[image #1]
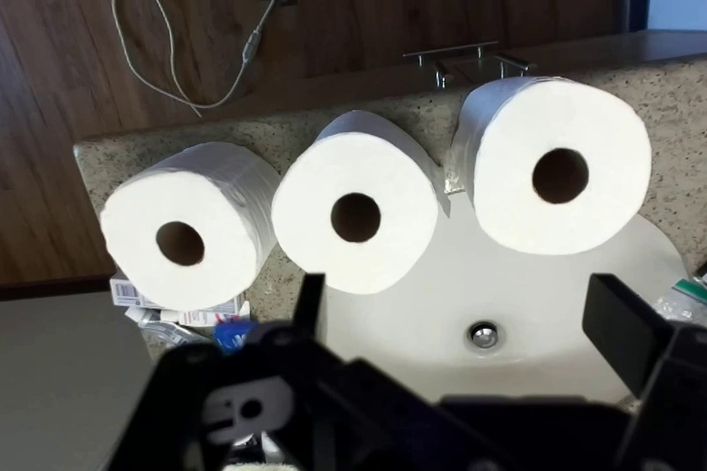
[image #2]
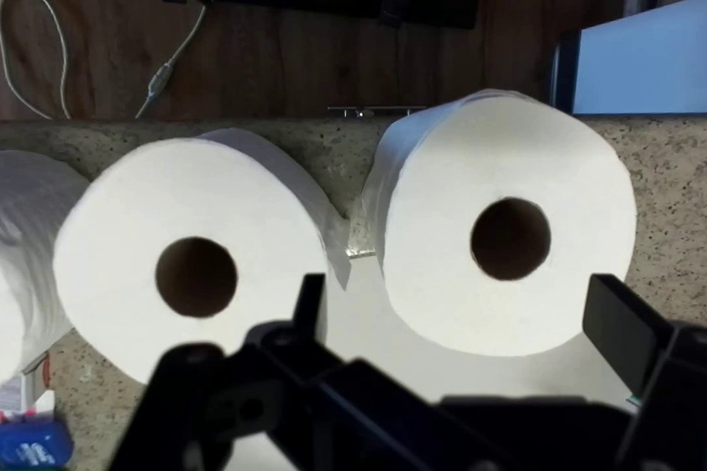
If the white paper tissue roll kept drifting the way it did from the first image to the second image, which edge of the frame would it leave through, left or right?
Right
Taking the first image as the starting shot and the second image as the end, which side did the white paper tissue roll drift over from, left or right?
Left
